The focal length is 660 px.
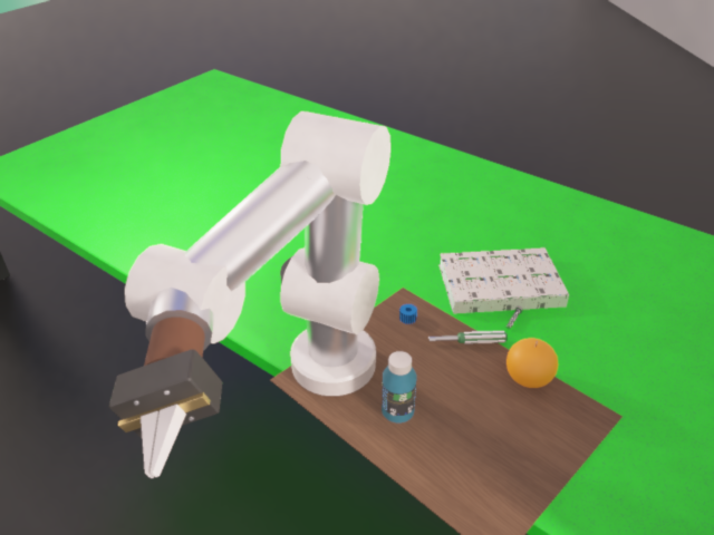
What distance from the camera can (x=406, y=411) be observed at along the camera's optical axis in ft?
2.959

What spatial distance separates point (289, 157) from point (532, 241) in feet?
2.046

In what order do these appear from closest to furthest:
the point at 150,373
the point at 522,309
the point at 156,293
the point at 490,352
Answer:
the point at 150,373 → the point at 156,293 → the point at 490,352 → the point at 522,309

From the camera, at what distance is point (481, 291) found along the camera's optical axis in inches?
43.09

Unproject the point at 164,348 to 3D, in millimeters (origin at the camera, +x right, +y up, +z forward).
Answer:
(-199, -83, 685)

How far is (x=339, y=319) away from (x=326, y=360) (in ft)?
0.345

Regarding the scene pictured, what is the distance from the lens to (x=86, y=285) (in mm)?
2277

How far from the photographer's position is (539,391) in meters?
0.955

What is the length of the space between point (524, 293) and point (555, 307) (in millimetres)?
58

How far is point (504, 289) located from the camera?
1.098 m

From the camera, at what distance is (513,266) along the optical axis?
3.758 feet

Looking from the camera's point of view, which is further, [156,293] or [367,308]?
[367,308]

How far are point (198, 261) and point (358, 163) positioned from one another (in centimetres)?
21.6

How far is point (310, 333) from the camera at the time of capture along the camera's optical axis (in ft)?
3.046

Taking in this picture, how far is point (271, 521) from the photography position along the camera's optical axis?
157.9 centimetres

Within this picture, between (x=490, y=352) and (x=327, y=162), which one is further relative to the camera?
(x=490, y=352)

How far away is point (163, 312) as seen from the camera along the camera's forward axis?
721 millimetres

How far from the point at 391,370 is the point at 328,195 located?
247 millimetres

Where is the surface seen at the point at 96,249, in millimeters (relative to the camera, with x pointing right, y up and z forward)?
(-486, 34, 1238)

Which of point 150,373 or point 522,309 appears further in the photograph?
point 522,309

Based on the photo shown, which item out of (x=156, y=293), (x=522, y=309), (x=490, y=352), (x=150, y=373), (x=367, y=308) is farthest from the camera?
(x=522, y=309)

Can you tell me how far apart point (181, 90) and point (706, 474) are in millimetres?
1529

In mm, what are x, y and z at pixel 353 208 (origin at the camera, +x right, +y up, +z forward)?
(-5, 72, 817)
